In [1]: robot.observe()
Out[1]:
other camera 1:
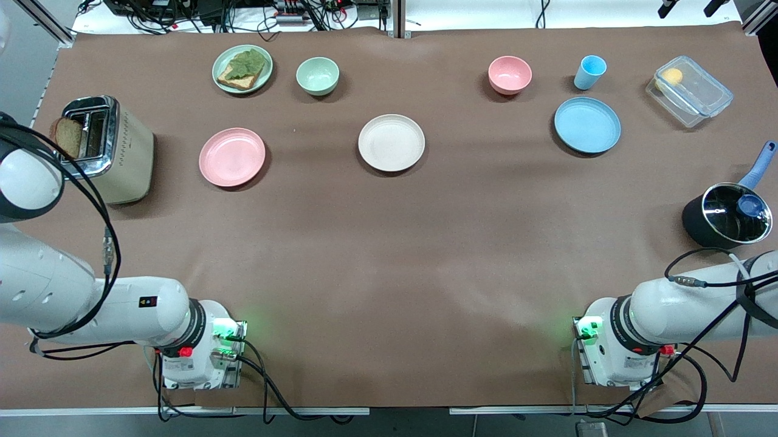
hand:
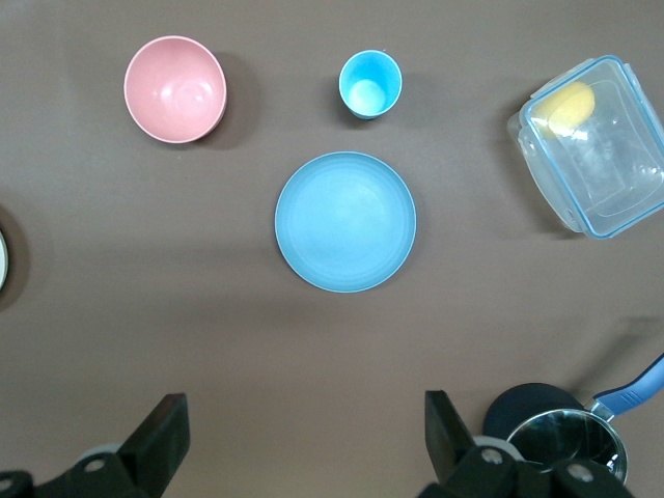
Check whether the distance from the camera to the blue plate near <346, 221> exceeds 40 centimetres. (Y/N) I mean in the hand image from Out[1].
Y
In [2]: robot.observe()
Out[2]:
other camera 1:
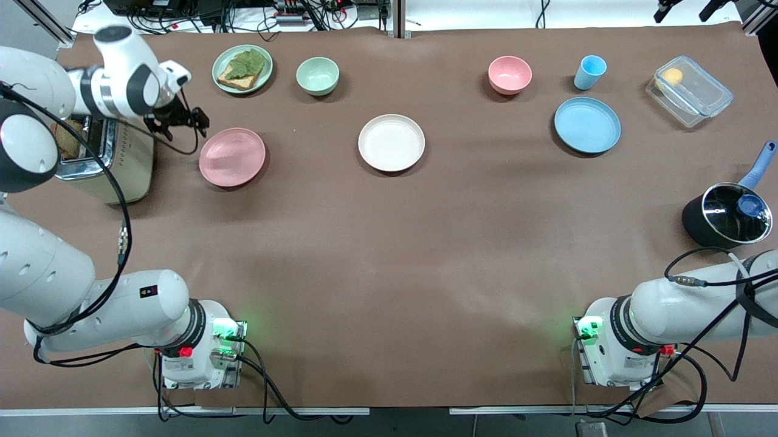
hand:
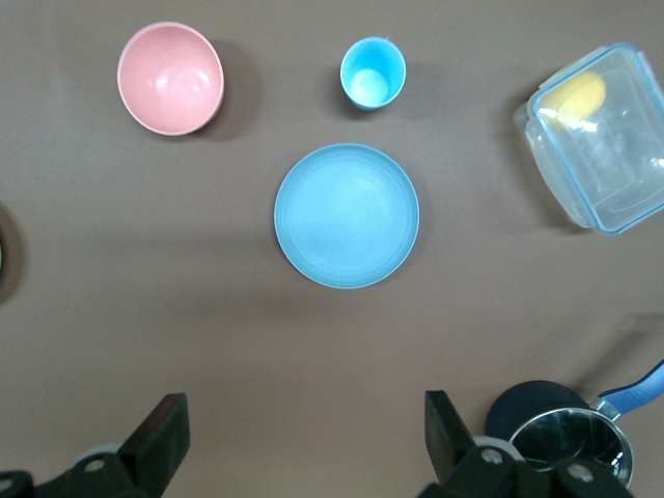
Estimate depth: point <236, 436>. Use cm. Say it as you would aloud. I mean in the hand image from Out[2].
Sixty-three centimetres
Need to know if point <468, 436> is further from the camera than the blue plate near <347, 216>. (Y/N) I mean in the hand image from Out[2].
N
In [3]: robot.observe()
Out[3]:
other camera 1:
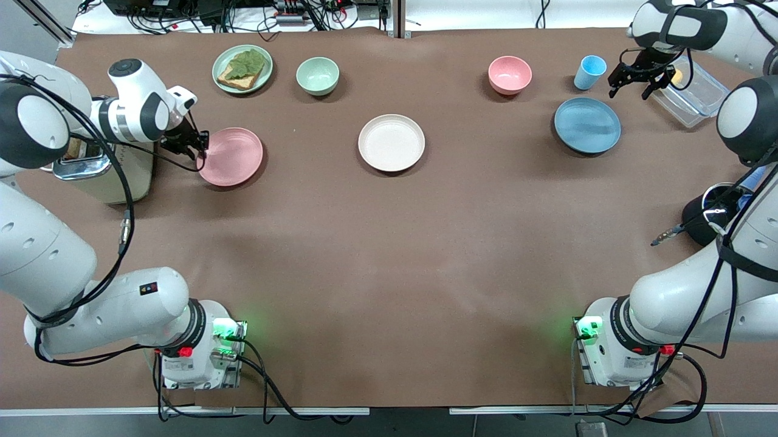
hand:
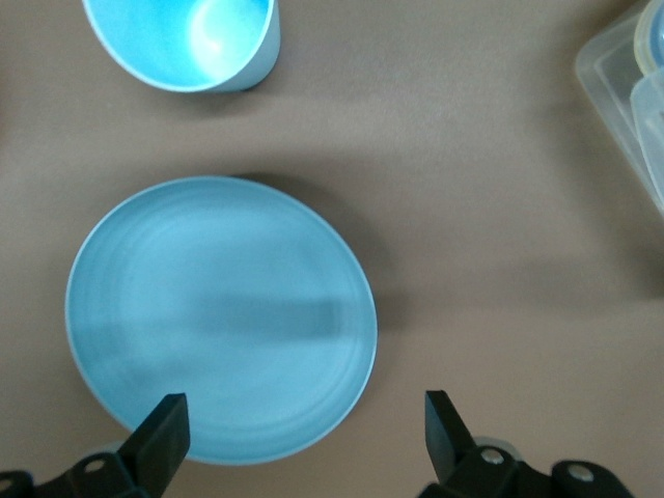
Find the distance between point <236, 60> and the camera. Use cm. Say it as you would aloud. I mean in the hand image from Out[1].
Fifty-seven centimetres
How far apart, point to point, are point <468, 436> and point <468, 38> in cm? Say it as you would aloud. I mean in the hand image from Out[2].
Fifty-five centimetres
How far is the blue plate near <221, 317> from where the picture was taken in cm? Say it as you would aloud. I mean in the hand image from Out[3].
Twenty-eight centimetres
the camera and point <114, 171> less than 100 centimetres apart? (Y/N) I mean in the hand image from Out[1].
Y
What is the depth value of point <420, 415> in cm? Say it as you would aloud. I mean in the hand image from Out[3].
Twenty-nine centimetres
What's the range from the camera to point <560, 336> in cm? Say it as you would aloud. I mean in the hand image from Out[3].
Twenty-eight centimetres
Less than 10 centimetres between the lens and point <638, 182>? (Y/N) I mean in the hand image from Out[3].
N
